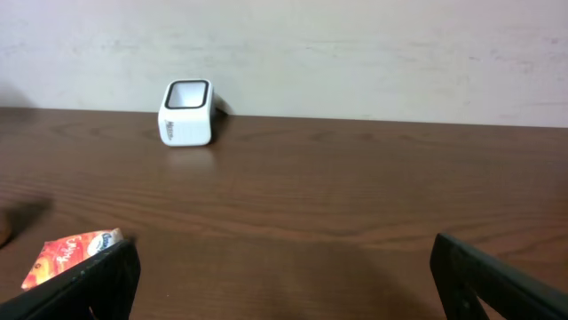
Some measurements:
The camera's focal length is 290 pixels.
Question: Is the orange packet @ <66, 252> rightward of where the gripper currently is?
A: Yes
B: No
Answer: B

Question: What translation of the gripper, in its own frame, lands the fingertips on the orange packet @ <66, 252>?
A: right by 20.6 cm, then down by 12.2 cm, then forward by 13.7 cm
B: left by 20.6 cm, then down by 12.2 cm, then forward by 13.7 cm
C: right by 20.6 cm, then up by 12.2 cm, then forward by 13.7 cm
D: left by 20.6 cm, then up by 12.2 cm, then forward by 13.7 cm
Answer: B

